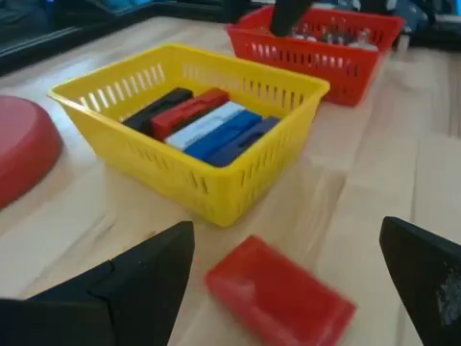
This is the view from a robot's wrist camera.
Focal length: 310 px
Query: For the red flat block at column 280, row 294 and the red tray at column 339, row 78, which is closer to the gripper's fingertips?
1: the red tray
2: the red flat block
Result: 2: the red flat block
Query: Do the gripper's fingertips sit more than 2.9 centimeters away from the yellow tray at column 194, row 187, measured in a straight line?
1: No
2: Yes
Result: 2: Yes
